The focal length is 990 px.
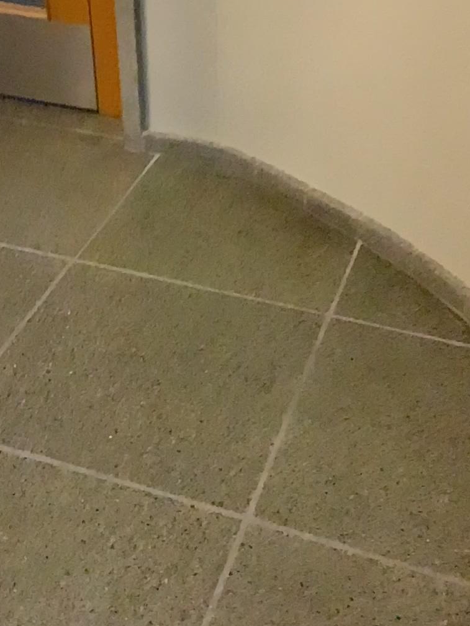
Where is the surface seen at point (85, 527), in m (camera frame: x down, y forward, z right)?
(0.43, 2.01, -0.30)

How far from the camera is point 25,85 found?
132 inches

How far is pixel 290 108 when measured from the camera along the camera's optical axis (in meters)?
2.77

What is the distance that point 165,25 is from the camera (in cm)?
289

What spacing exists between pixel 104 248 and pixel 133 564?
108 cm

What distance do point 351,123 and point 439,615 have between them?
130 cm

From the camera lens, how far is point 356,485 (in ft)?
6.90

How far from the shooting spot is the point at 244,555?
197 centimetres

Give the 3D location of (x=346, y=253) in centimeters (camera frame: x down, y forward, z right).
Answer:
(-17, 275, 31)

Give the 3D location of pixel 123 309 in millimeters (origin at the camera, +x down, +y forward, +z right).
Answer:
(-11, 2557, -289)

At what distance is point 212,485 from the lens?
210 centimetres

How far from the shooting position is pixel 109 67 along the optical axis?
3.20 metres

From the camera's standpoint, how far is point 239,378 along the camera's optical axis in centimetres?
235

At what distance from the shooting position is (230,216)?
2908 millimetres
